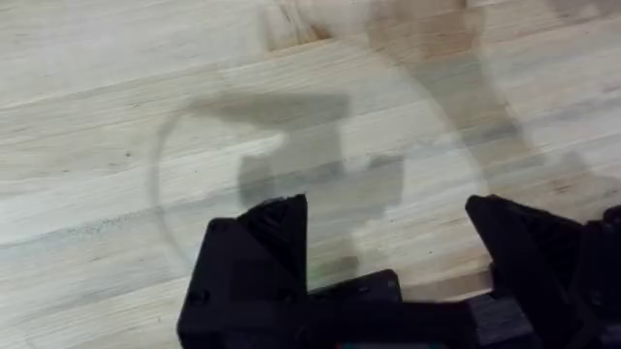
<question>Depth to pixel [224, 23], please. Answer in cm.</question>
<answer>It's roughly 38.5 centimeters from the lens.</answer>
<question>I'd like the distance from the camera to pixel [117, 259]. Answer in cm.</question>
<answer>Approximately 40.9 centimeters.</answer>
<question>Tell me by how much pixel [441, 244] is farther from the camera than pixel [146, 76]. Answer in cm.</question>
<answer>7.2 centimeters farther.</answer>
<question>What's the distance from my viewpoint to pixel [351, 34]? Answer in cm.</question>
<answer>Its depth is about 40.3 centimeters.</answer>
